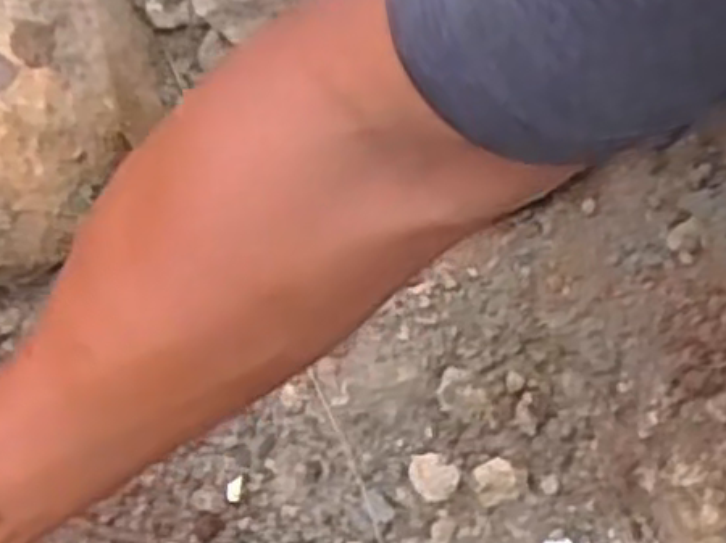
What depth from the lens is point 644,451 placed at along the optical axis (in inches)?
22.42

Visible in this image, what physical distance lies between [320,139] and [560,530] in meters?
0.37

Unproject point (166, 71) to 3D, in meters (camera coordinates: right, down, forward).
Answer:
(-0.115, -0.114, 0.629)

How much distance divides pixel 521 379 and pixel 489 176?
29.5 cm

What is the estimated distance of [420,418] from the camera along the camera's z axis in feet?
1.96

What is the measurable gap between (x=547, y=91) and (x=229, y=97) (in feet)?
0.32

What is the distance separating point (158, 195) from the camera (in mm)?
319

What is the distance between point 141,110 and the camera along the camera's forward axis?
1.969 feet

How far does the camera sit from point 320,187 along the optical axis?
307 mm

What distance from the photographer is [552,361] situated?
0.59 m

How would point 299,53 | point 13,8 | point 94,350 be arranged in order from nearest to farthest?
1. point 299,53
2. point 94,350
3. point 13,8

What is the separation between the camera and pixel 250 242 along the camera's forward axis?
316mm

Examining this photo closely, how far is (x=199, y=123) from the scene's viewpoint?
0.32 meters

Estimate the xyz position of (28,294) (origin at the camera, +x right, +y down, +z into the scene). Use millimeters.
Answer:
(-198, 14, 618)

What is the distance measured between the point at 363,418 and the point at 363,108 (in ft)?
1.06

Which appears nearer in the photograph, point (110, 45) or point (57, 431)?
point (57, 431)

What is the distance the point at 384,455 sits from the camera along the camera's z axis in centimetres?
60.0

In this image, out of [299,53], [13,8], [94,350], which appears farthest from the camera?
[13,8]

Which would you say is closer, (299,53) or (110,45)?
(299,53)

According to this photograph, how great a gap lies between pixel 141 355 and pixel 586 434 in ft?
1.06

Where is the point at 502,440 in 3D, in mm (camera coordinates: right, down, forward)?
(78, 96, 595)

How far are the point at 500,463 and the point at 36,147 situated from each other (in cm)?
30.4
